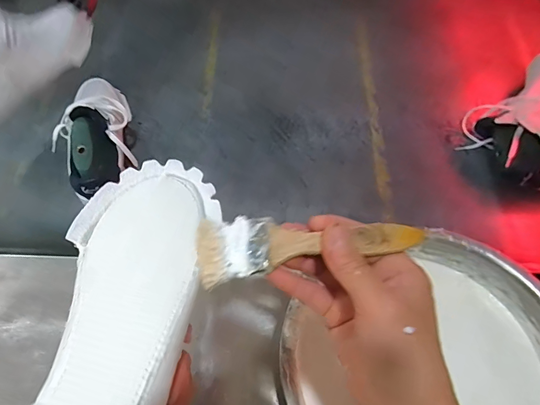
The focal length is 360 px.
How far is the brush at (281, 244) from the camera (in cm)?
23.3
